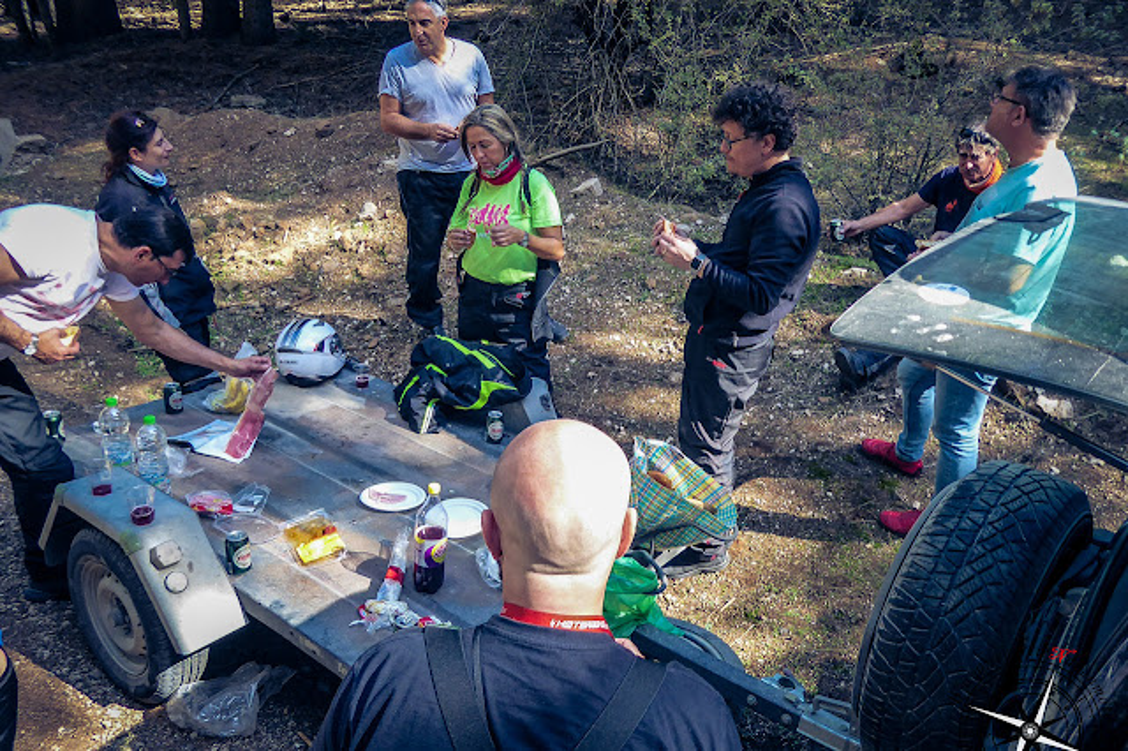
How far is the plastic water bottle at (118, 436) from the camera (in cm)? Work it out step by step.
Edges: (111, 396), (120, 467)
True size: about 34.1 cm
Size in pixels = sqrt((120 - 111)^2 + (467 - 396)^2) = 72 px
Focal length: about 870 px
Depth = focal length * true size / size in pixels = 870 * 34.1 / 72 = 412.0 cm
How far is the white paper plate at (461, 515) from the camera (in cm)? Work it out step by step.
Edges: (442, 506), (486, 506)
True size: about 18.9 cm
Size in pixels = 486 - 442 = 44 px
Depth = focal length * true size / size in pixels = 870 * 18.9 / 44 = 373.7 cm
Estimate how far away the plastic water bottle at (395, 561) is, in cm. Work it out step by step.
Edges: (405, 528), (386, 601)
True size: about 29.3 cm
Size in pixels = sqrt((405 - 386)^2 + (601 - 528)^2) = 75 px
Depth = focal length * true size / size in pixels = 870 * 29.3 / 75 = 339.9 cm
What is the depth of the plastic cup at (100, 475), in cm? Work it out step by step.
Edges: (100, 459), (101, 496)
True size: about 15.5 cm
Size in pixels = sqrt((101 - 100)^2 + (496 - 459)^2) = 37 px
Depth = focal length * true size / size in pixels = 870 * 15.5 / 37 = 364.5 cm
